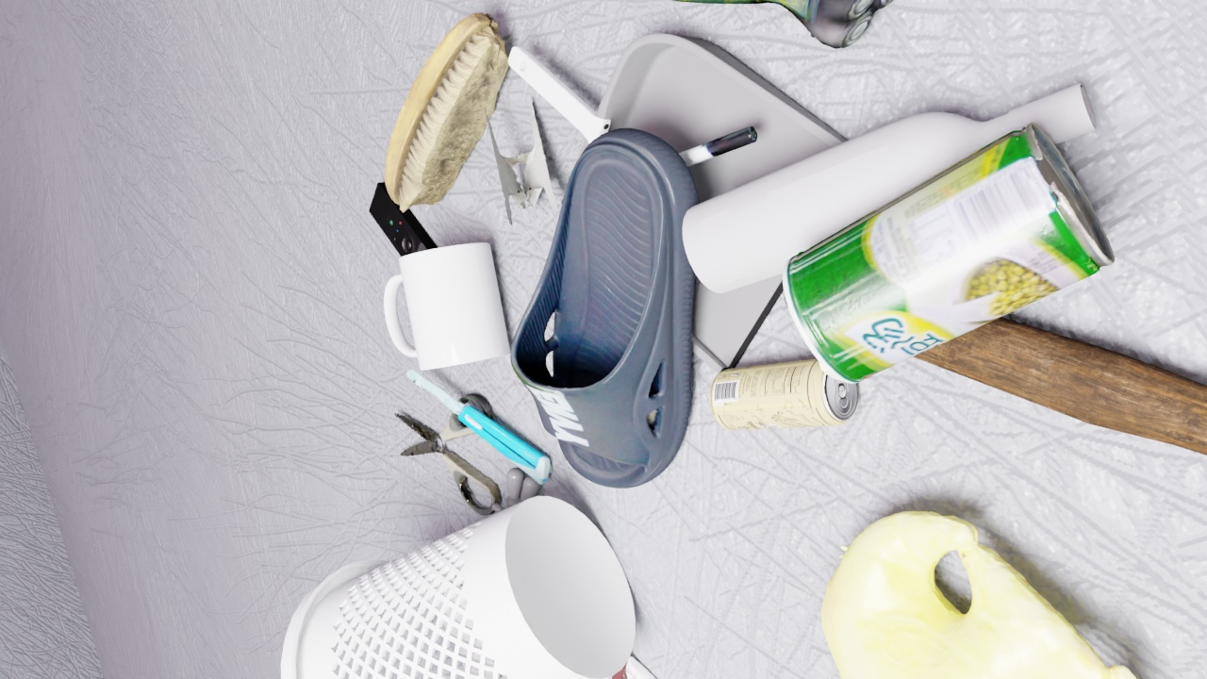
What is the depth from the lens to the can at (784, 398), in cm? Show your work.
Edge pixels: (710, 398), (858, 391)
Physical size across the line of sight ~ 8.6 cm
Apparent size = sqrt((858 - 710)**2 + (398 - 391)**2) = 148 px
Focal length ~ 870 px
Depth = focal length * physical size / apparent size = 870 * 8.6 / 148 = 50.6 cm
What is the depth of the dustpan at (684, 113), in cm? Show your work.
Edge pixels: (513, 46), (727, 367)
Physical size across the line of sight ~ 24.7 cm
Apparent size = sqrt((727 - 513)**2 + (367 - 46)**2) = 386 px
Depth = focal length * physical size / apparent size = 870 * 24.7 / 386 = 55.7 cm
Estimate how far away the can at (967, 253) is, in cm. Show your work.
Edge pixels: (798, 330), (1082, 188)
Physical size across the line of sight ~ 13.9 cm
Apparent size = sqrt((1082 - 798)**2 + (330 - 188)**2) = 318 px
Depth = focal length * physical size / apparent size = 870 * 13.9 / 318 = 38.0 cm
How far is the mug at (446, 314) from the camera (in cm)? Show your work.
Edge pixels: (431, 248), (454, 366)
Physical size across the line of sight ~ 9.8 cm
Apparent size = sqrt((454 - 431)**2 + (366 - 248)**2) = 120 px
Depth = focal length * physical size / apparent size = 870 * 9.8 / 120 = 71.0 cm
